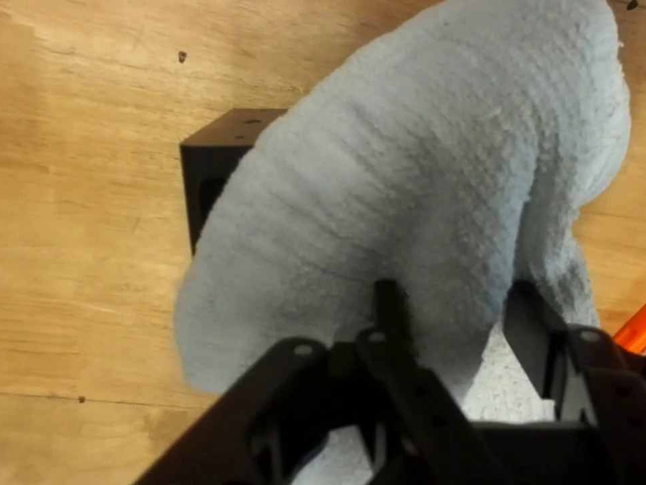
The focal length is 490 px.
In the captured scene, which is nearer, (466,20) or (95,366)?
(466,20)

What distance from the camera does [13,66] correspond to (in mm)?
274

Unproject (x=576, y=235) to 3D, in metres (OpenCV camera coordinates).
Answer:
(0.169, -0.005, 0.316)

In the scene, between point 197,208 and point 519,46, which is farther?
point 197,208

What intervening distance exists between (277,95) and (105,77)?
0.299 feet

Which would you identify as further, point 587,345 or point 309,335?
point 309,335

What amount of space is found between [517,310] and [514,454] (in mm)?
76

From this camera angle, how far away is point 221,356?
0.512 feet

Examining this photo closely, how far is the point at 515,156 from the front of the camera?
0.409 feet

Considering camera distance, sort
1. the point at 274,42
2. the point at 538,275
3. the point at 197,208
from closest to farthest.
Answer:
the point at 538,275
the point at 197,208
the point at 274,42

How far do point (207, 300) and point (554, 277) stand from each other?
10.4cm

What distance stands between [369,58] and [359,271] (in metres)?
0.06

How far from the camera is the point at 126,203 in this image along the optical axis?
30.0 centimetres

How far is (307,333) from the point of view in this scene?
0.15 meters

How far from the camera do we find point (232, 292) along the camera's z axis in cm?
14.7

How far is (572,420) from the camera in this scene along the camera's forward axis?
0.340 feet

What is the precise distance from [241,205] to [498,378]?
0.334 ft

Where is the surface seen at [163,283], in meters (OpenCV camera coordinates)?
(-0.099, 0.025, 0.318)

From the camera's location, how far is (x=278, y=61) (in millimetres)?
276

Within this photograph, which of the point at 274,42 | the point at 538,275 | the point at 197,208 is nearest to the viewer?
the point at 538,275

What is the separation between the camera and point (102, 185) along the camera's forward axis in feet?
0.97

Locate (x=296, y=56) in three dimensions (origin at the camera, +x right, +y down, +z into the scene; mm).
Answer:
(-14, -103, 275)

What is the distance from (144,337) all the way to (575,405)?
28.4 centimetres
